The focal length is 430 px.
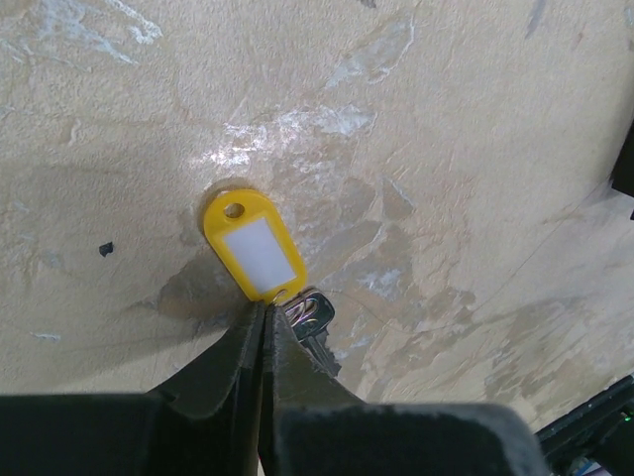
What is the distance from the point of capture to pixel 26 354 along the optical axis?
0.115 meters

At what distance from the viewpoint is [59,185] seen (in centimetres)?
9.9

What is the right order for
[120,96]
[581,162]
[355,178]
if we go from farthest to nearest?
[581,162] → [355,178] → [120,96]

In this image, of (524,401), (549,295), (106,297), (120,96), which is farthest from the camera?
(524,401)

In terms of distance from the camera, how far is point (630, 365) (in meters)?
0.409

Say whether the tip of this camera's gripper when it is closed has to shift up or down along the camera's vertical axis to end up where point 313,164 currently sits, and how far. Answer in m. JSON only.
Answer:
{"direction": "up", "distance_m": 0.048}

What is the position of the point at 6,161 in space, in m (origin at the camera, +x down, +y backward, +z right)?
(-0.017, -0.091, -0.071)

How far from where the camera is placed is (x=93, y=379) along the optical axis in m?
0.129

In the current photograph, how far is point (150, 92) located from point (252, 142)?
1.19 inches

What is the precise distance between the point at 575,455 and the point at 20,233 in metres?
0.485

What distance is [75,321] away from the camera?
0.386 feet

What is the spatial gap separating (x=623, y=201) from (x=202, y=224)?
235 millimetres

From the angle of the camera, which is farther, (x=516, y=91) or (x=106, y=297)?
(x=516, y=91)

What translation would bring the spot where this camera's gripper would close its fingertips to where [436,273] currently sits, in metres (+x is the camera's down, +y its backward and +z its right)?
(-0.010, -0.044, 0.070)

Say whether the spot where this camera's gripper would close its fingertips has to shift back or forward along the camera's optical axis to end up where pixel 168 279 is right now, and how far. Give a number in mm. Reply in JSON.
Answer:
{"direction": "back", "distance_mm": 21}

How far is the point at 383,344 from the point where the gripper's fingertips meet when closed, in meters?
0.074

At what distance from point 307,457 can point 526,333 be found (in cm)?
27.4

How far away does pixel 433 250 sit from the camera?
18.2 cm

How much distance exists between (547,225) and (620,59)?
0.076 metres

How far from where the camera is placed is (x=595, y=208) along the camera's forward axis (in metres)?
0.233

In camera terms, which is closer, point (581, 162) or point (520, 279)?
point (581, 162)

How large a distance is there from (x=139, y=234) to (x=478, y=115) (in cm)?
12.3

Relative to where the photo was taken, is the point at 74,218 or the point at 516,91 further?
the point at 516,91

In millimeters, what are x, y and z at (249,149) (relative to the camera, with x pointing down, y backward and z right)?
(-25, -120, -19)

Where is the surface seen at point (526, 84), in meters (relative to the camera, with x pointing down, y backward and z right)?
(-0.057, -0.162, 0.077)

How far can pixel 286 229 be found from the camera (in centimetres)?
13.4

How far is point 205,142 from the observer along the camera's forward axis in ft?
0.369
